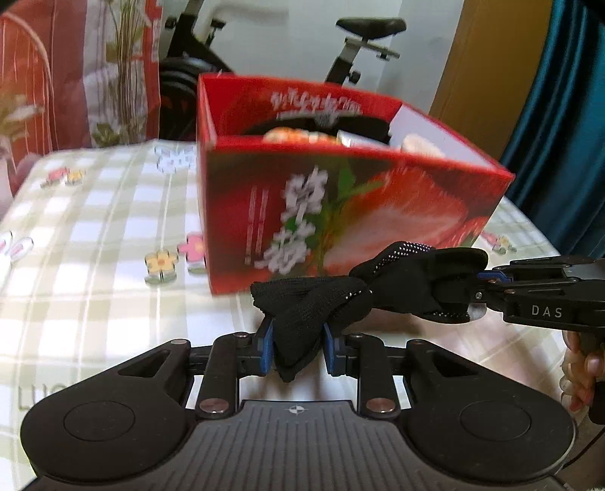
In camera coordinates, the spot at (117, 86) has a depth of 0.516 meters.
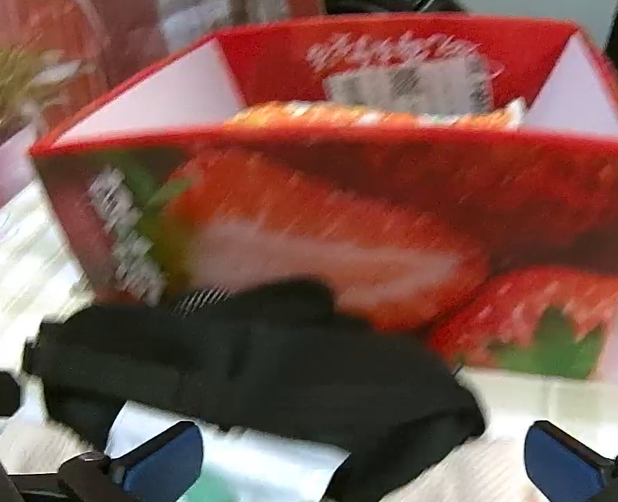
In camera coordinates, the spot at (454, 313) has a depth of 0.221 meters.
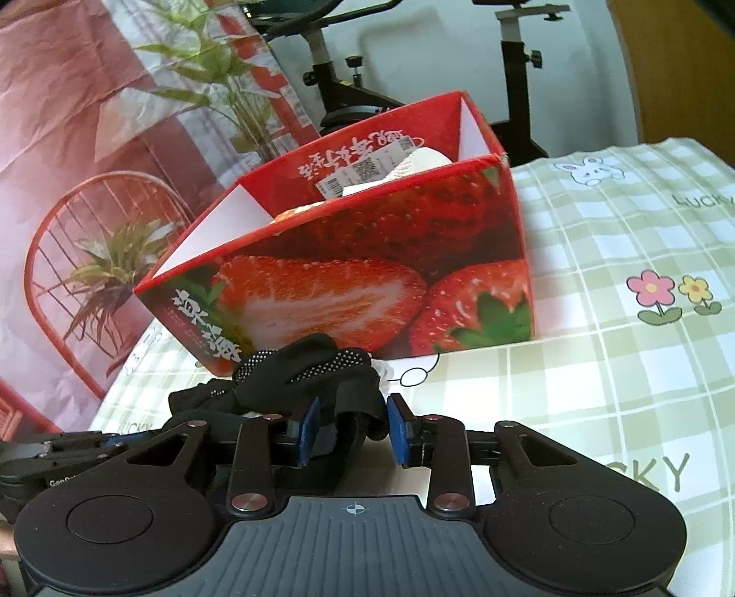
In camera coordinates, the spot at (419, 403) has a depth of 0.215 meters.
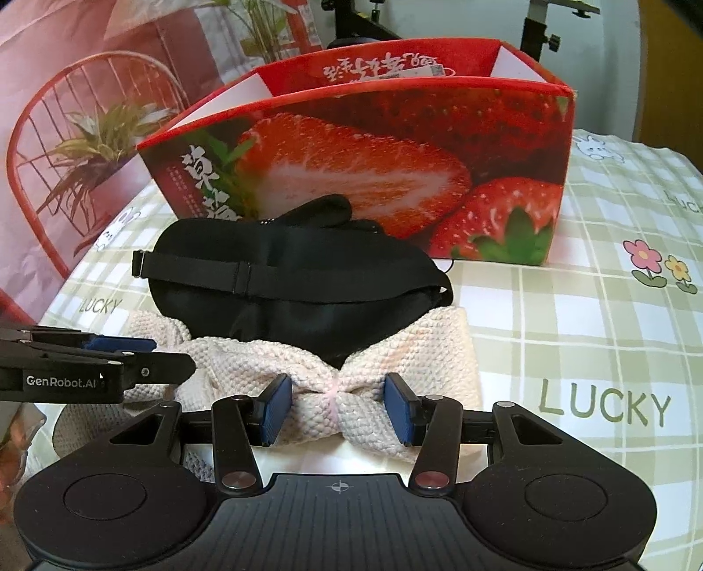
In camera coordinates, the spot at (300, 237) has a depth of 0.211 meters.
